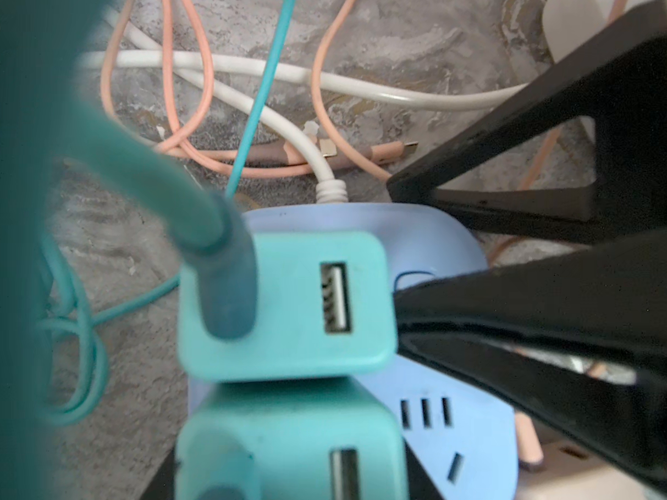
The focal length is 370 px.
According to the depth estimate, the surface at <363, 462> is 2.6 in from the camera.
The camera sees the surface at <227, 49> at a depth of 6.1 in.
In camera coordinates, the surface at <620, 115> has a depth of 3.9 in.
